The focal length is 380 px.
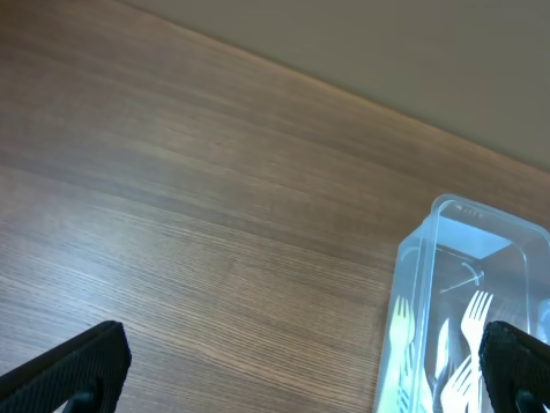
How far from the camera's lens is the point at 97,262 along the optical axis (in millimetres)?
380

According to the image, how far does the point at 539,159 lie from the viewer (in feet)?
1.66

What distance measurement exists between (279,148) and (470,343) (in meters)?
0.31

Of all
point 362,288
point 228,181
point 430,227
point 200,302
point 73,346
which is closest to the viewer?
point 73,346

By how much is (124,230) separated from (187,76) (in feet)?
0.71

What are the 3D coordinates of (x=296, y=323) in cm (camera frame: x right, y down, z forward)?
(2.2, 11.8, 38.0)

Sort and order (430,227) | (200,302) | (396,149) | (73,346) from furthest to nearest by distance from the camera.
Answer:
(396,149), (200,302), (430,227), (73,346)

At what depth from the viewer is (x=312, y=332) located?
0.38 meters

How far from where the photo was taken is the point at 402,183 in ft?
1.54

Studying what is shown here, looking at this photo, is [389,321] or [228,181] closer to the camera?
[389,321]

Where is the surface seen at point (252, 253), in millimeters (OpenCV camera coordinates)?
(-23, 50, 404)

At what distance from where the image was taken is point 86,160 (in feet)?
1.39

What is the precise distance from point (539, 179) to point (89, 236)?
58.1cm

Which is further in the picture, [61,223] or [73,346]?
[61,223]

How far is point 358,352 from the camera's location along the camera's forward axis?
0.38m

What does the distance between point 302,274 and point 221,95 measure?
25.1 cm

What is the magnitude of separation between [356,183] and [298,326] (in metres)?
0.19

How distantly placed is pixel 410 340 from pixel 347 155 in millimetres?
232

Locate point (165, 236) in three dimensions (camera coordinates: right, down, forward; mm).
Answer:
(-112, 31, 400)

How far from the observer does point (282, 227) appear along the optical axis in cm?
42.2

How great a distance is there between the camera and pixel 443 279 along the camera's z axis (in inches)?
16.47

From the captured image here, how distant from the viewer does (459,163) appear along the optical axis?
1.630 feet

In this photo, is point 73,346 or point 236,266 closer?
point 73,346
